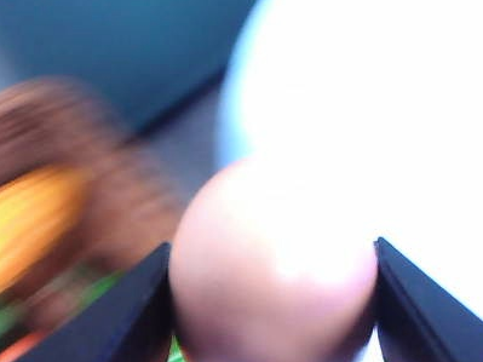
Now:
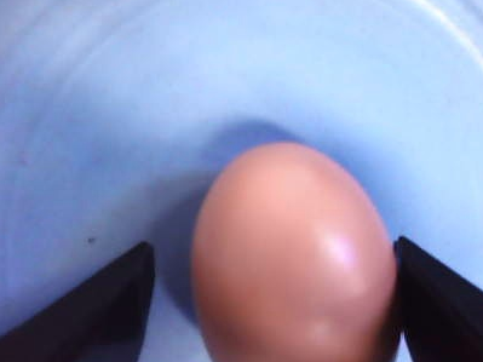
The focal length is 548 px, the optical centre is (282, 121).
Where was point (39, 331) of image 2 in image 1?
on the gripper
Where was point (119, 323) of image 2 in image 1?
on the gripper
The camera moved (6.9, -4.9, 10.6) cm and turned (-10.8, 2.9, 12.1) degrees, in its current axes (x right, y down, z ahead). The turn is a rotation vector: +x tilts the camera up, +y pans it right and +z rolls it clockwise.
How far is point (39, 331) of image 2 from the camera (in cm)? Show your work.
Match in image 1: it moves with the camera, so can't triangulate
Depth ≈ 8.5 cm
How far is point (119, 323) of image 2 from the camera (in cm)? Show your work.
Match in image 1: it moves with the camera, so can't triangulate
Depth ≈ 10.0 cm
